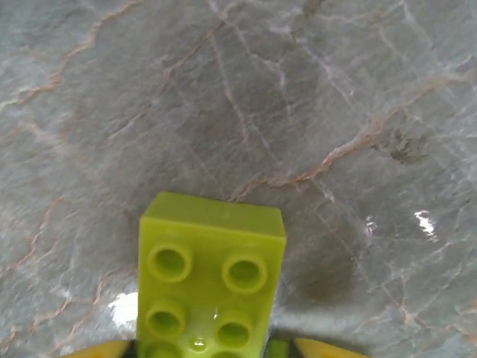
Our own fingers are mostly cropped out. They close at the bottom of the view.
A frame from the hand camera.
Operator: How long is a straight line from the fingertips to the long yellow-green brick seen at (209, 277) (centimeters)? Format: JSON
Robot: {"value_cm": 2.6}
